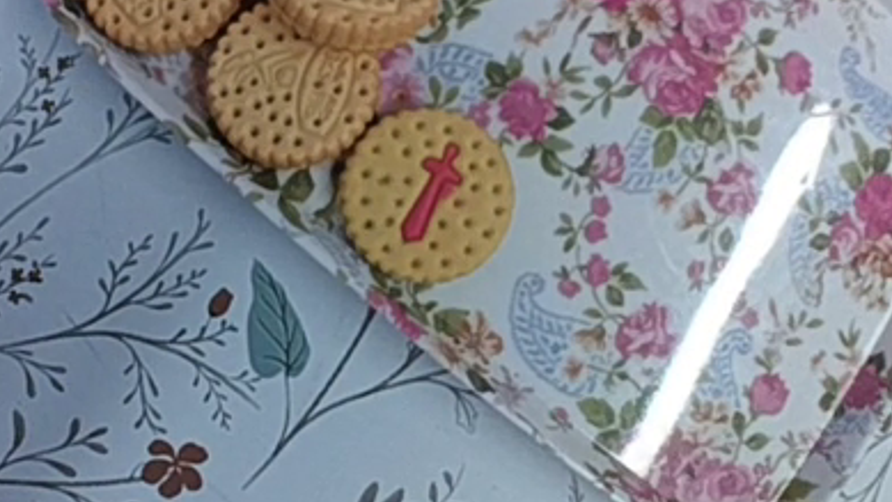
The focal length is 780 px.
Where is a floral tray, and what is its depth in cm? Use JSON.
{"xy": [677, 35], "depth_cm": 23.7}
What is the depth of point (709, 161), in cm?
23.3
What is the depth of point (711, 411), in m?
0.224
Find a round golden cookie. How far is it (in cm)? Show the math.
Location: (427, 195)
Edge pixels: (340, 197), (512, 197)
Span in the image = 512 - 340 = 172 px
True span: about 4.8 cm
Depth = focal length * true span / span in the image = 780 * 4.8 / 172 = 21.8 cm
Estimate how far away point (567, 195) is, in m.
0.225
